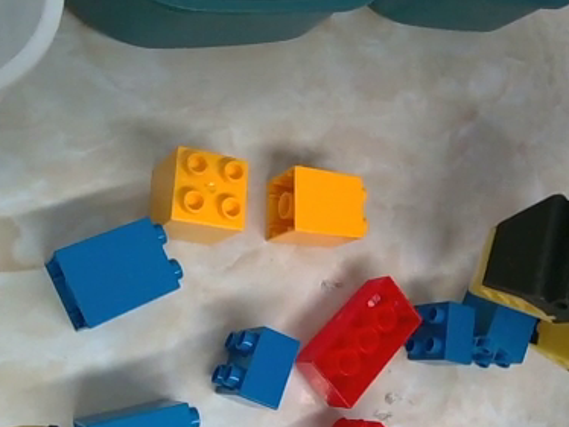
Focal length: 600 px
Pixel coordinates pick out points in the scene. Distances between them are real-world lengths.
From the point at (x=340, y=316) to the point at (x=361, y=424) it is 0.054 m.
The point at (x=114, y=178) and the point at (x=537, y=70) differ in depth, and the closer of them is the point at (x=114, y=178).
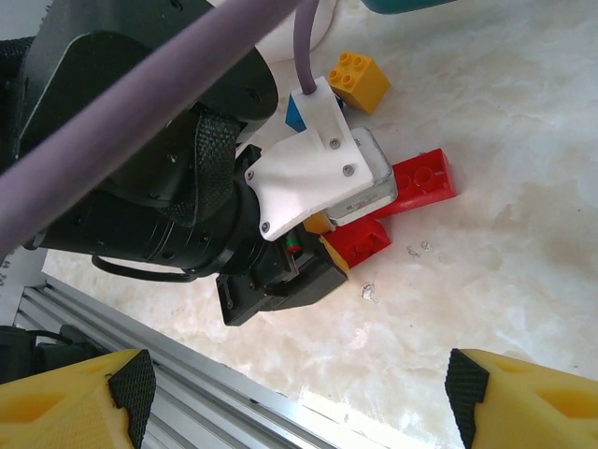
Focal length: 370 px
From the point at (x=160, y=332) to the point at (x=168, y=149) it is 0.358 m.
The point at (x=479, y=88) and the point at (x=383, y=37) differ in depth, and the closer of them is the point at (x=479, y=88).
